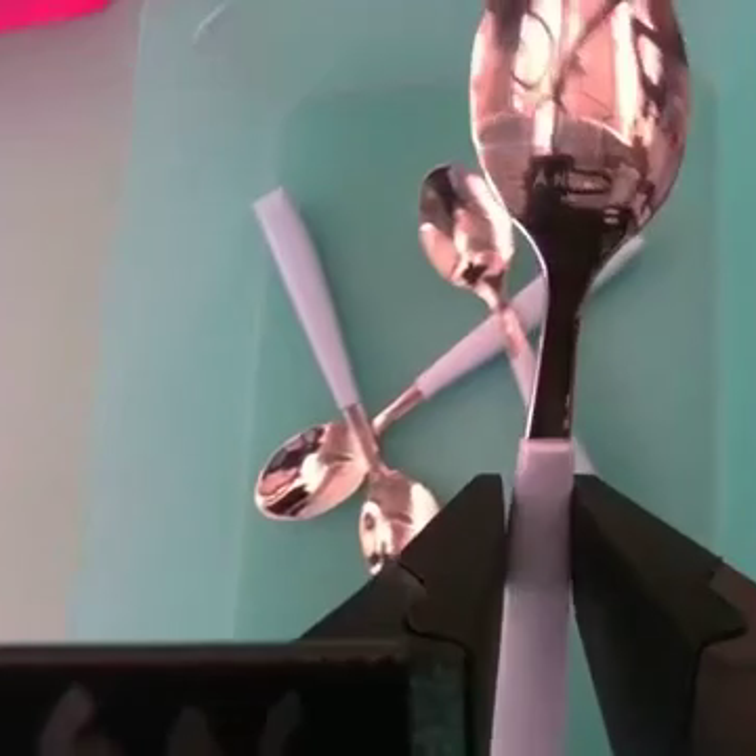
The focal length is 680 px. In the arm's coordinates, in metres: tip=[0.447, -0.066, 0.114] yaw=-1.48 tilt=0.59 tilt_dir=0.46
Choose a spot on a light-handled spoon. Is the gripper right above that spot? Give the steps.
Light-handled spoon: at (400, 507)
Where the gripper would land: (537, 503)
Offset right in the picture ≈ -0.061 m
Offset up in the picture ≈ 0.002 m
Picture right, in the arm's axes = (cos(yaw), sin(yaw)) = (cos(-1.48), sin(-1.48)) = (0.091, -0.996)
Picture up, in the arm's axes = (-sin(yaw), cos(yaw)) = (0.996, 0.091)
Move = offset right · picture right + offset up · picture up = -0.061 · (0.091, -0.996) + 0.002 · (0.996, 0.091) = (-0.004, 0.061) m
Goal = tip + move = (0.447, -0.066) + (-0.004, 0.061) = (0.443, -0.005) m
Length of the move = √((-0.004)² + 0.061²) = 0.061 m
Lined up (within 0.02 m)? 0.061 ≥ 0.02, so no
